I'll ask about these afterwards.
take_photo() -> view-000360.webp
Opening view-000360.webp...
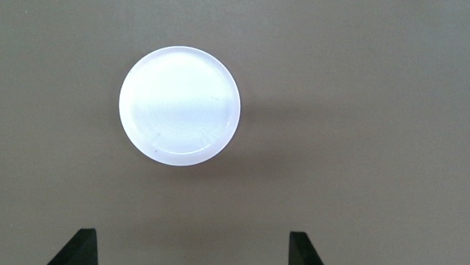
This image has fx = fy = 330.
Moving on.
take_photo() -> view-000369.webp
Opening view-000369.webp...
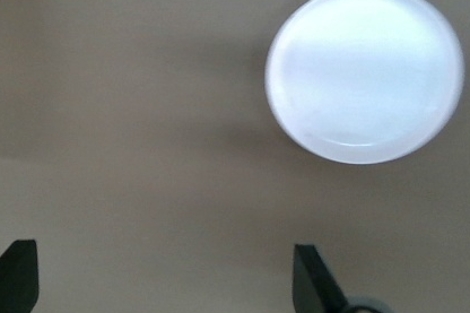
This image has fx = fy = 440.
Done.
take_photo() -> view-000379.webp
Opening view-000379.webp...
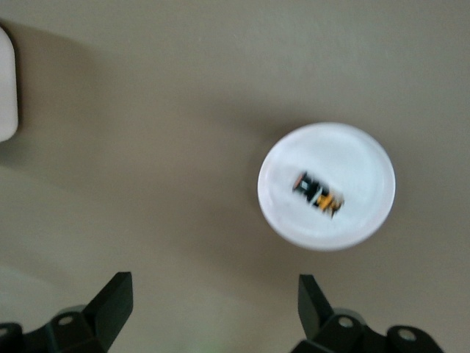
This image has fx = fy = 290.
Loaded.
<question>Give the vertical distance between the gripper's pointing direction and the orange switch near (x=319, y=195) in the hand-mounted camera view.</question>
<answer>Up: 1.0 centimeters.</answer>
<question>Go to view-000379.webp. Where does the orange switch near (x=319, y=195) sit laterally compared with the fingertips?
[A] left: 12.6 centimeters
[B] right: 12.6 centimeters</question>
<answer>[B] right: 12.6 centimeters</answer>
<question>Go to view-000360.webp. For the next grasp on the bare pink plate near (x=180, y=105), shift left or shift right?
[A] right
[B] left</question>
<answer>[B] left</answer>
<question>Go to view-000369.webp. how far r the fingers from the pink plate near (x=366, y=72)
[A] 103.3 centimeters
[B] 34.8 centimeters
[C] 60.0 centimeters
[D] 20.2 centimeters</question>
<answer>[B] 34.8 centimeters</answer>
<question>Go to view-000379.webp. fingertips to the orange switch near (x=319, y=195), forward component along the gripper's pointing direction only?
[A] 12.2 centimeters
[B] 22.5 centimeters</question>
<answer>[B] 22.5 centimeters</answer>
